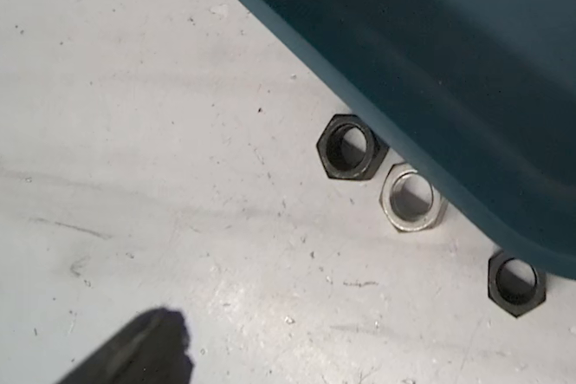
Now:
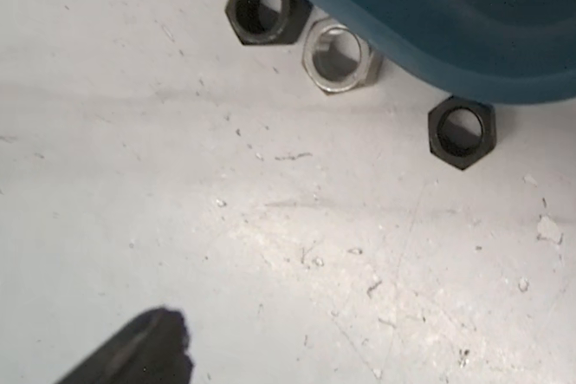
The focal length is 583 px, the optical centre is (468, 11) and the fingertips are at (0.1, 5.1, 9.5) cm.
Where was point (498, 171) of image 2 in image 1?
[546, 320]
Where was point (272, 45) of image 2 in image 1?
[353, 180]
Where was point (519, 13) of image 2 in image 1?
[573, 177]
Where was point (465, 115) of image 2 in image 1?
[520, 264]
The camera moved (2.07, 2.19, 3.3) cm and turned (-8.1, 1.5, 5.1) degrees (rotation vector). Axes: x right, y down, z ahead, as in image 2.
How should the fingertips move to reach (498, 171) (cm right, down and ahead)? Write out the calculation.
Match in image 1: (546, 320)
Lens distortion: small
Without the rotation = (546, 320) rotated by (8.1, -1.5, -5.1) degrees = (548, 214)
Disparity in x = 548 - 498 = 50 px
Pixels from centre = 548 - 468 = 80 px
Depth = (focal length · move right - pixels from centre · move ahead) / disparity = (583 · 2.07 - 80 · 3.3) / 50 = (1206.81 - 264) / 50 = 942.81 / 50 = 18.9 cm
Right of the camera ≈ 1.0 cm
Down from the camera ≈ 4.8 cm
Offset = (right, down, depth) - fingertips = (1.0, 4.8, 18.9) - (0.1, 5.1, 9.5) = (0.9, -0.3, 9.4) cm
Would the fingertips close on that exact spot? no
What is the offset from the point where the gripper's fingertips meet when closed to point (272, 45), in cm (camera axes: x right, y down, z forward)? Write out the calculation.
Match in image 1: (353, 180)
Lens distortion: small
Without the rotation = (353, 180) rotated by (8.1, -1.5, -5.1) degrees = (352, 104)
Disparity in x = 352 - 272 = 80 px
Pixels from centre = 352 - 468 = -116 px
Depth = (focal length · move right - pixels from centre · move ahead) / disparity = (583 · 2.07 - (-116) · 3.3) / 80 = (1206.81 - (-382.8)) / 80 = 1589.61 / 80 = 19.9 cm
Right of the camera = (x - centre x) · depth / focal length = (272 - 468) · 19.9 / 583 = -6.7 cm
Down from the camera = (y - centre y) · depth / focal length = (45 - 11) · 19.9 / 583 = 1.2 cm
Offset = (right, down, depth) - fingertips = (-6.7, 1.2, 19.9) - (0.1, 5.1, 9.5) = (-6.8, -3.9, 10.4) cm
Would the fingertips close on that exact spot? no
